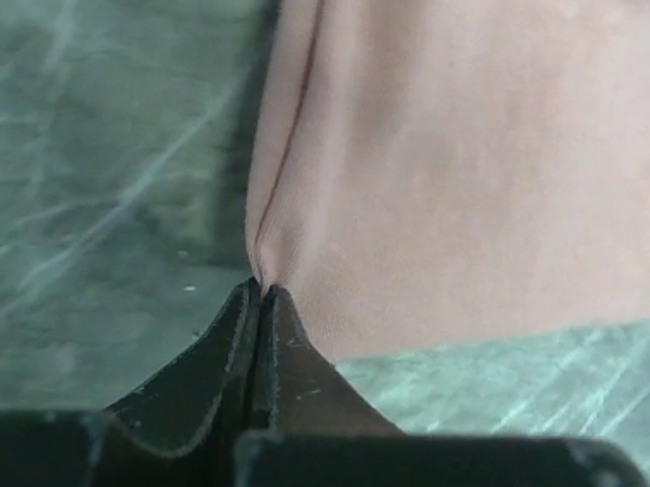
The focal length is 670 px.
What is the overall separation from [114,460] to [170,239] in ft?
0.411

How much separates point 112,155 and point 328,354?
3.52 inches

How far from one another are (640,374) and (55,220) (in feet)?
0.970

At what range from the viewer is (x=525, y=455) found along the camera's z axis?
0.111ft

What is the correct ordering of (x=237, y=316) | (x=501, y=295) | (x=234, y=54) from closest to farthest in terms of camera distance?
(x=237, y=316)
(x=234, y=54)
(x=501, y=295)

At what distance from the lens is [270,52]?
5.94 inches

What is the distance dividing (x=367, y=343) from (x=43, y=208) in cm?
10.5

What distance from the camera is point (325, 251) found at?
180 mm

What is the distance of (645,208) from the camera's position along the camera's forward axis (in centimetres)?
25.7

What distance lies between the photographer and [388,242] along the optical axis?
0.192 metres

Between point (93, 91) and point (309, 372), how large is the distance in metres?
0.077

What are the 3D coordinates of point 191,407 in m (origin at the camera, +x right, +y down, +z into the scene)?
(-0.016, 0.020, 0.081)

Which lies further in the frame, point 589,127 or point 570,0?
point 589,127

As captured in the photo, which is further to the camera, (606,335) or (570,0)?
(606,335)

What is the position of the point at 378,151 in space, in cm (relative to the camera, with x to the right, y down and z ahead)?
(1.4, -2.4, 17.5)

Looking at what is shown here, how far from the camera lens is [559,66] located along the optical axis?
7.70 inches

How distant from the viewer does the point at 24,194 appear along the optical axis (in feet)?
0.449

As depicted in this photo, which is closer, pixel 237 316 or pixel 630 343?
pixel 237 316

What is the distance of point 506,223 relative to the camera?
0.707ft

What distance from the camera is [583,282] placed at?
0.845 feet

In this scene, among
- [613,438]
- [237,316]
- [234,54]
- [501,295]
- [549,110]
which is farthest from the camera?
[613,438]

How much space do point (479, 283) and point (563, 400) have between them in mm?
115

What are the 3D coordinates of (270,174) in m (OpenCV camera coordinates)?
(-0.013, -0.017, 0.162)
